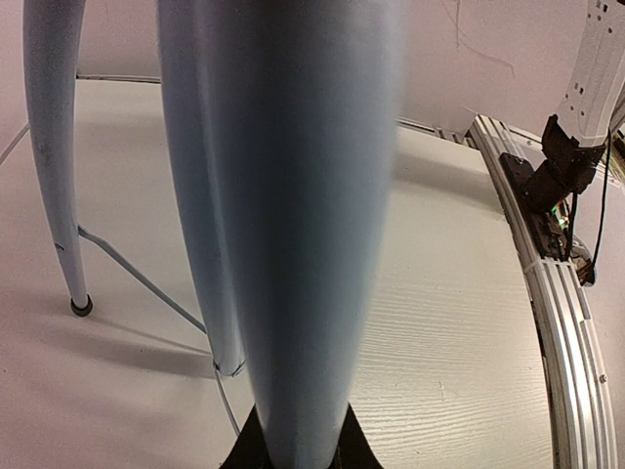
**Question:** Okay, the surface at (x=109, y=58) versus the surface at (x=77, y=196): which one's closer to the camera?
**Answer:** The surface at (x=77, y=196).

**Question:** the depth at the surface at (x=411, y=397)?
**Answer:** 25.6 cm.

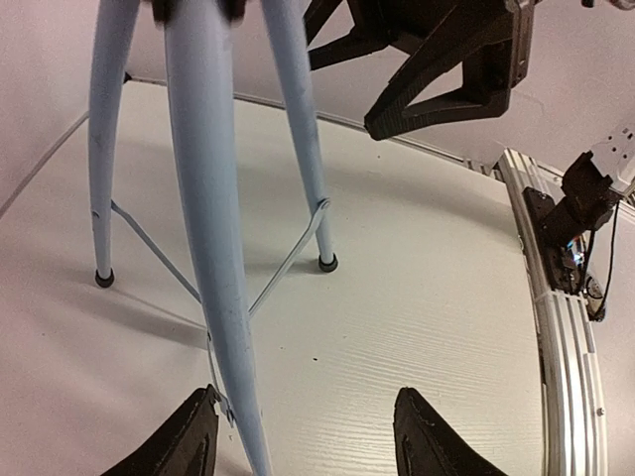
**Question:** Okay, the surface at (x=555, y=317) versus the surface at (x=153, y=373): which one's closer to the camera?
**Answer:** The surface at (x=153, y=373).

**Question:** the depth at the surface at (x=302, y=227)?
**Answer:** 38.8 cm.

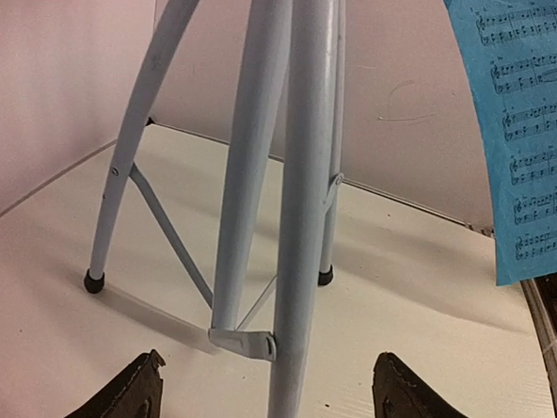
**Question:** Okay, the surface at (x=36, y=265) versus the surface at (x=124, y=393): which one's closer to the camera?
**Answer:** The surface at (x=124, y=393).

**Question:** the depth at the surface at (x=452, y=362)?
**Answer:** 27.1 cm.

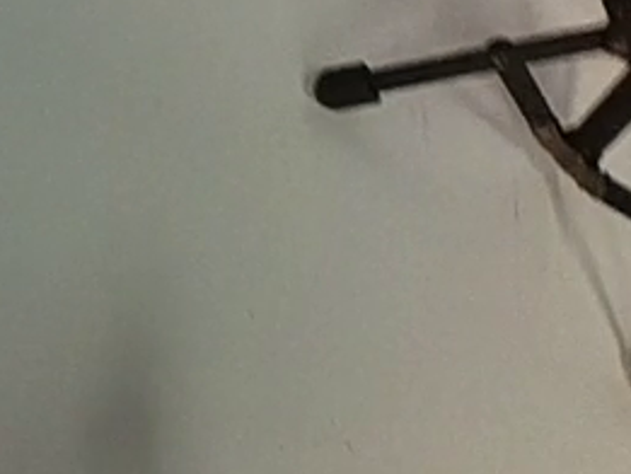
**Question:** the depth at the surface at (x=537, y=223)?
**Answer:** 29.5 cm.

